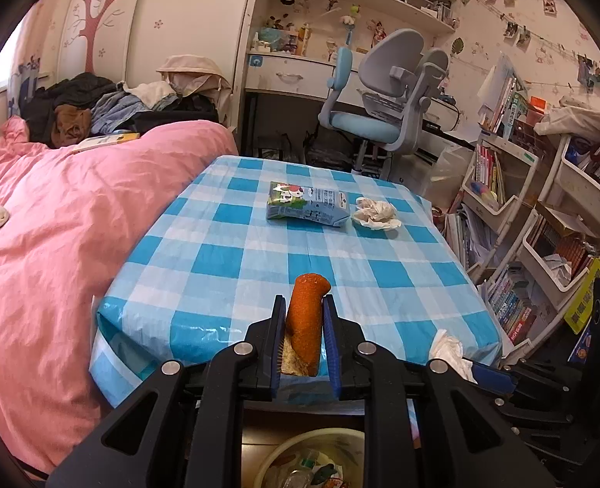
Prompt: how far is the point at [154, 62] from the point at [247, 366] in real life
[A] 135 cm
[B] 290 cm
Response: [A] 135 cm

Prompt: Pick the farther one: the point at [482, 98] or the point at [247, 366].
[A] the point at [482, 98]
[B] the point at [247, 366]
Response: [A] the point at [482, 98]

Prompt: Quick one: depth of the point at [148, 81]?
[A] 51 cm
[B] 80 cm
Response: [B] 80 cm

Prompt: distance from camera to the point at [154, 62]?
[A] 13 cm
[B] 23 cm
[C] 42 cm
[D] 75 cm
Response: [D] 75 cm

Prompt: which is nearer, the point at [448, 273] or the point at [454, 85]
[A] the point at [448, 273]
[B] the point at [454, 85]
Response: [A] the point at [448, 273]

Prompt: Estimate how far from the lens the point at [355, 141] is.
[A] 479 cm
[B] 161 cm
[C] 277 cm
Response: [B] 161 cm

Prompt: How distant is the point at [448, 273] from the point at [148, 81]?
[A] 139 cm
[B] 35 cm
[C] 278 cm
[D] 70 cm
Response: [A] 139 cm

